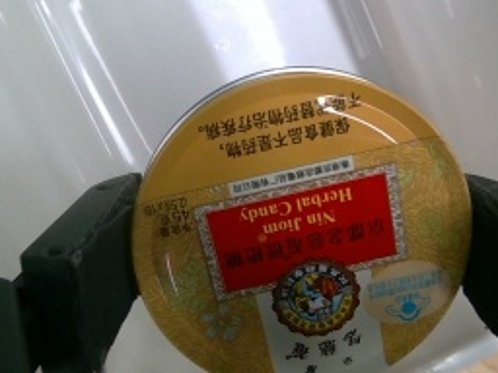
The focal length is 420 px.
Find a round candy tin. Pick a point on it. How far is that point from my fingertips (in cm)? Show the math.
Where the fingertips would meet: at (295, 201), depth ≈ 11.2 cm
Round candy tin: at (304, 216), depth ≈ 8.1 cm
Forward = object depth - fingertip depth = 8.1 - 11.2 = -3.1 cm
Right of the fingertips ≈ -0.1 cm
Down from the fingertips ≈ 0.1 cm
Total distance = √(forward² + right² + down²) = √((-3.1)² + (-0.1)² + 0.1²) = 3.1 cm
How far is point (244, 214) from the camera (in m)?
0.081
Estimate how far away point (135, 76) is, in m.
0.211
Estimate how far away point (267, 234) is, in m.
0.081
